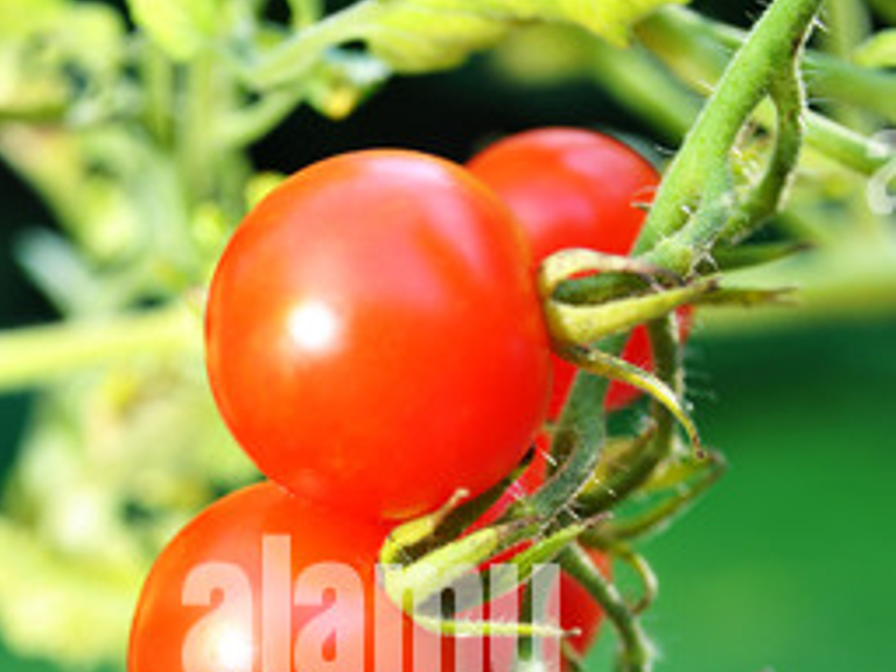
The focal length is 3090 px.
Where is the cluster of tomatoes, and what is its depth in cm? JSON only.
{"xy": [288, 572], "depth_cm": 24.2}
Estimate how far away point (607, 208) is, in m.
0.261
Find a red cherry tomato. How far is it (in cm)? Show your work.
Pixel: (379, 337)
Endpoints: (344, 155), (414, 516)
Apparent size = sqrt((414 - 344)^2 + (516 - 155)^2) = 368 px
True size ≈ 2.7 cm
Depth = focal length * true size / apparent size = 3090 * 2.7 / 368 = 22.7 cm
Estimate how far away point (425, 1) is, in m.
0.280
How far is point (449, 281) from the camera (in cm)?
22.9
